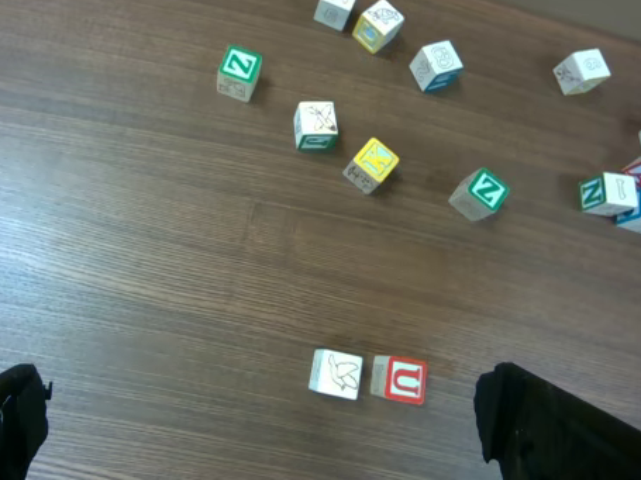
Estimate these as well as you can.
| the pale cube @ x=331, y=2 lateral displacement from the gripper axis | right: 5.8 cm |
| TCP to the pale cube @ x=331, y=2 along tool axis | 39.3 cm |
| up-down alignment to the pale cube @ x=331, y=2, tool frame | up: 7.5 cm |
